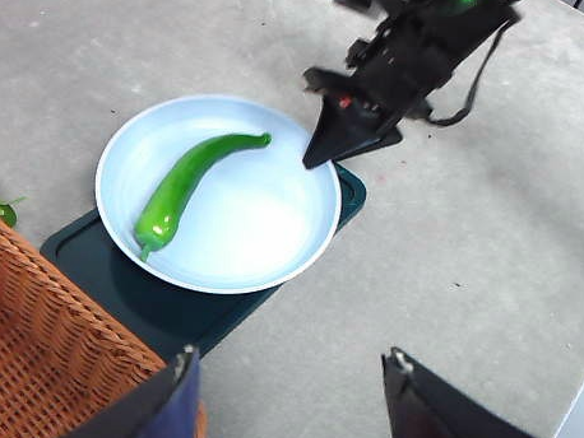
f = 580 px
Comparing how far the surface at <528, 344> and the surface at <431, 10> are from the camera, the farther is the surface at <528, 344>.
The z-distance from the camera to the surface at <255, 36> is 69.6 cm.
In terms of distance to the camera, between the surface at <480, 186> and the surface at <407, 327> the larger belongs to the surface at <480, 186>.
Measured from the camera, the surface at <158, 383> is 10.8 cm away.
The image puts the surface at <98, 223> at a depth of 49.8 cm.
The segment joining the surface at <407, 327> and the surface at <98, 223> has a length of 27.7 cm.
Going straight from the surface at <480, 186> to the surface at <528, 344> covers 17.6 cm.
